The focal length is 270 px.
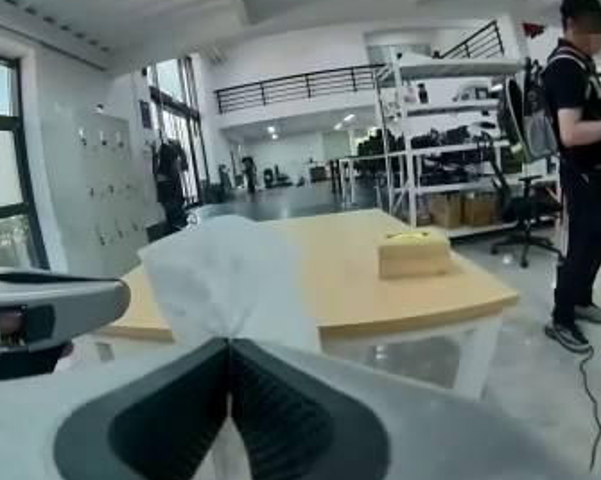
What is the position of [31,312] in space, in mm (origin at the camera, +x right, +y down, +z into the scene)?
(-129, 42, 93)

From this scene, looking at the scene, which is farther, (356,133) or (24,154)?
(356,133)

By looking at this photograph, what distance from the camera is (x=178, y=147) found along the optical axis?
3.14 meters

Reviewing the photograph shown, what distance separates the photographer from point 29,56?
4.291ft

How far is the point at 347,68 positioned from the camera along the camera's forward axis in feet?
14.51

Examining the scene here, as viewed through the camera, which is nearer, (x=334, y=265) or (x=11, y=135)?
(x=334, y=265)

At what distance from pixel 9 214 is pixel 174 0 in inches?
100.67

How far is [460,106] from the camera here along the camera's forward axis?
2.47 m

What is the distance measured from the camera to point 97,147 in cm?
185.9

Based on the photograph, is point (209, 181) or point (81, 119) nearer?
point (81, 119)

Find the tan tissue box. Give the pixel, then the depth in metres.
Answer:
(413, 255), 0.596 metres

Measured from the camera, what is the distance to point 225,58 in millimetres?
4175

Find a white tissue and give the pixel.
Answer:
[225, 280]

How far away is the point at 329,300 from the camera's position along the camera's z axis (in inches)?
22.66

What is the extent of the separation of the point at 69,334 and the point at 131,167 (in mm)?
2904

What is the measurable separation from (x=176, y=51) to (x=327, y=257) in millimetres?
3051

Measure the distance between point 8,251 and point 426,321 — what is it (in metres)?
2.91

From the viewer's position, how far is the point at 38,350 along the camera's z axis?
0.324 feet

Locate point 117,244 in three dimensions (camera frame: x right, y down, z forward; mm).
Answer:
(-1654, 79, 2126)
